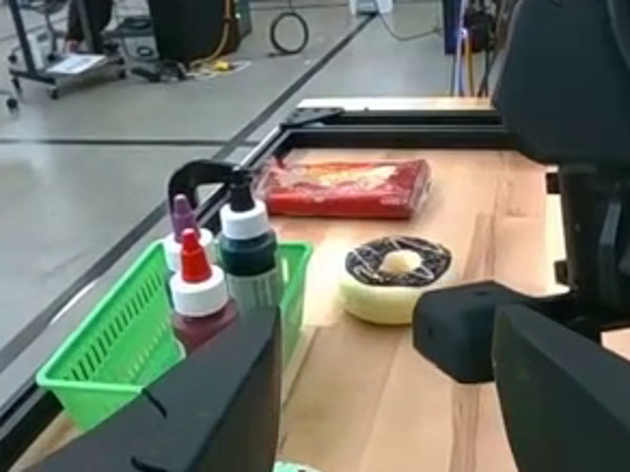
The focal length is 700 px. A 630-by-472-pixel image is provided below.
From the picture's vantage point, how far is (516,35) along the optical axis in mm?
208

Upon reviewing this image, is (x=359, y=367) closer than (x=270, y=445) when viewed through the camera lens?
No

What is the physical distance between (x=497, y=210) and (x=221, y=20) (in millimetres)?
4285

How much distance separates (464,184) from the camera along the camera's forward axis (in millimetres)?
643

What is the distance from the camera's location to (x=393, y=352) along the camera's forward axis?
17.13 inches

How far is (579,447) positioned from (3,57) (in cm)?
529.8

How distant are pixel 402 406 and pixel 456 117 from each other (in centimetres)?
44.7

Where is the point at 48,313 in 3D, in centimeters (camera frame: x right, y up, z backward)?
(-80.5, -23.4, -213.8)

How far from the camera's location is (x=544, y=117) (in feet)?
0.68

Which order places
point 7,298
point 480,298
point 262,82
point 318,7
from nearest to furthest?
point 480,298
point 7,298
point 262,82
point 318,7

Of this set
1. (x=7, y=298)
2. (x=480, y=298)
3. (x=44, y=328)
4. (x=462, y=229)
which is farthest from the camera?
(x=7, y=298)

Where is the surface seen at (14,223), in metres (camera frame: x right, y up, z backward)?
(-1.180, 0.052, -2.762)

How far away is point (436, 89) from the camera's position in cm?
366.0

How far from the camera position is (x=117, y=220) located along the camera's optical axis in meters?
2.67

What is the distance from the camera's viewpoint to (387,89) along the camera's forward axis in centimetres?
375.0

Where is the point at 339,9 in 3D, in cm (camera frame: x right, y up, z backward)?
(20.5, 185.2, -564.5)

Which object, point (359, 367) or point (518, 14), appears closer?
point (518, 14)

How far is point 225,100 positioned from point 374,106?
316.6cm

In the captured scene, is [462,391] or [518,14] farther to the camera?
[462,391]

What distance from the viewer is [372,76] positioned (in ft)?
13.08

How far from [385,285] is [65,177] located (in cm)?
292.7

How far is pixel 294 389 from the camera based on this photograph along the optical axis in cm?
41.6
